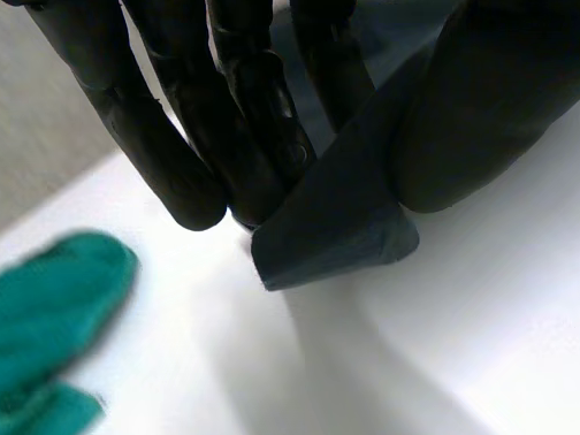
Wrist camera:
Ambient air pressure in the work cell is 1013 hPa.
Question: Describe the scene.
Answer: A black robotic hand reaches down from the top of the view, with a piece of dark grey-blue fabric between its fingers and thumb. Below is a white surface with soft shadows, and a blurry teal green cloth lies at the left. A grey area, probably the floor, shows in the upper left corner.

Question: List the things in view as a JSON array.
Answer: ["black robotic hand", "dark grey-blue fabric", "teal green cloth", "white surface", "grey floor"]

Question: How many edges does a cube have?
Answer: 12 edges

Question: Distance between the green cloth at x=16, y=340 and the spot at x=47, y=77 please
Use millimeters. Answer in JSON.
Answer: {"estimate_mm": 388}

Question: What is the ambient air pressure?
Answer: 1013 hPa

